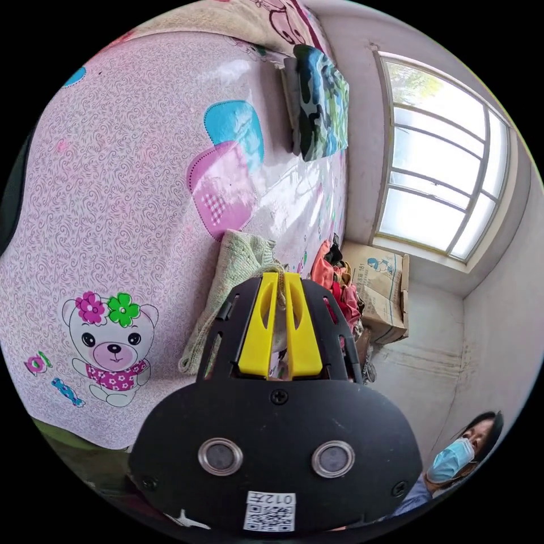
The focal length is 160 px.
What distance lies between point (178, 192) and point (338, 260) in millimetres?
1182

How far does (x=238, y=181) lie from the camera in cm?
24.9

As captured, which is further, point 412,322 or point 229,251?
point 412,322

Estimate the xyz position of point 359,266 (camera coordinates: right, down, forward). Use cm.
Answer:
(120.2, -14.3, 207.1)

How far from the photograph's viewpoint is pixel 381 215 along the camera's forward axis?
2.041 metres

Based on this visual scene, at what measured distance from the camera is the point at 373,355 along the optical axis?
2019mm

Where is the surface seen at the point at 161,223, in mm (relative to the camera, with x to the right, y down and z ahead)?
(-133, -62, 154)

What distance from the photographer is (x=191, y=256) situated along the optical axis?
211 millimetres

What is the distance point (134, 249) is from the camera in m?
0.133

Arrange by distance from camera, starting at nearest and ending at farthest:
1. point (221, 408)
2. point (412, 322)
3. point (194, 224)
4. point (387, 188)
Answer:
point (221, 408), point (194, 224), point (387, 188), point (412, 322)

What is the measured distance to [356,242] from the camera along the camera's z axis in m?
2.460

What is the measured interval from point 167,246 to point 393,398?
291.7cm

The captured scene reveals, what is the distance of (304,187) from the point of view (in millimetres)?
532

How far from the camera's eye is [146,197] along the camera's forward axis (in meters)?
0.130

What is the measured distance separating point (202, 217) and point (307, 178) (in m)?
0.499

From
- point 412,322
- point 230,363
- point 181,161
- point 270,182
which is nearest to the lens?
point 230,363

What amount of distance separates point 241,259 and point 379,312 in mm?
1947

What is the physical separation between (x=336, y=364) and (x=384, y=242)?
3007 mm

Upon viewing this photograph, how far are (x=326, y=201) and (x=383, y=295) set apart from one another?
161.3 cm

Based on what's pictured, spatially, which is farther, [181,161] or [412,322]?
[412,322]

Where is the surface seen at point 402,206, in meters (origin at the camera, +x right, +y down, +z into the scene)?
(1.940, -1.057, 1.827)

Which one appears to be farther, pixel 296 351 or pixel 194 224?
pixel 194 224

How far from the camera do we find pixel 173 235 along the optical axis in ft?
0.567
